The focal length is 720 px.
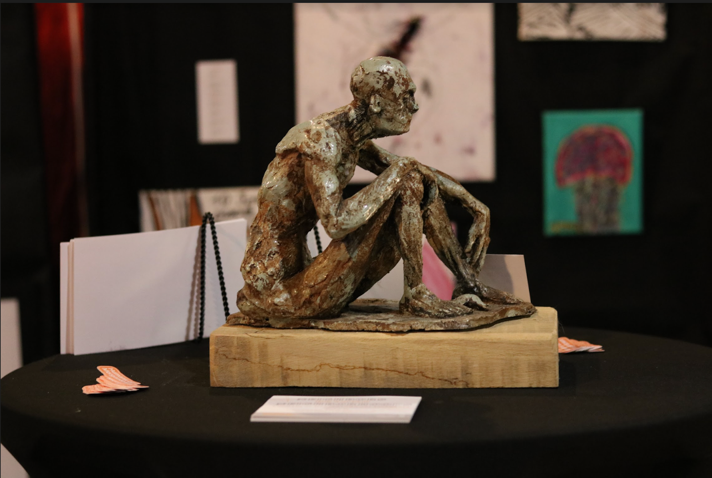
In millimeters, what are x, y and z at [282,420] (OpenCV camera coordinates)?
(-180, 448, 1769)

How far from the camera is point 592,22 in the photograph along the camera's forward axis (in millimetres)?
4020

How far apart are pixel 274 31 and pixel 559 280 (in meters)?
2.16

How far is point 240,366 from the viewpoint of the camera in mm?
2188

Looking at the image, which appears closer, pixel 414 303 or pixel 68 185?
pixel 414 303

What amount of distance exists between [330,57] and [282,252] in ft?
6.58

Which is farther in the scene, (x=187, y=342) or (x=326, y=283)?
(x=187, y=342)

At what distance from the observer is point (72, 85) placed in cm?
422

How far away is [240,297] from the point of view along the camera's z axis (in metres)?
2.35

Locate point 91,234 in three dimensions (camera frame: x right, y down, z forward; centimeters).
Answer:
(-154, -3, 420)

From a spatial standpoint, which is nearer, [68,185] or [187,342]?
[187,342]

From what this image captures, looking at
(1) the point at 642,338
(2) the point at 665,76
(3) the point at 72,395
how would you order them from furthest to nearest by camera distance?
(2) the point at 665,76 > (1) the point at 642,338 > (3) the point at 72,395

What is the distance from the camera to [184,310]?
2811 millimetres

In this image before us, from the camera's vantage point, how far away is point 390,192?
224 cm

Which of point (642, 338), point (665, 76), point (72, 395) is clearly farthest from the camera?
point (665, 76)

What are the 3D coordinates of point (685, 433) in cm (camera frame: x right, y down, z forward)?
(78, 46, 171)

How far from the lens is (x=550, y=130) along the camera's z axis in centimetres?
409

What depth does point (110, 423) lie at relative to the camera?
1.78m

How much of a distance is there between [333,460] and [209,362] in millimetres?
991

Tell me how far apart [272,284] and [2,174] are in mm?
2300

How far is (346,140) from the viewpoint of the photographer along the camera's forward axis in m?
2.33

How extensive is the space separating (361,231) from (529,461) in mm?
936

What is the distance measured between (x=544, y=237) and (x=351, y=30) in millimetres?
1610
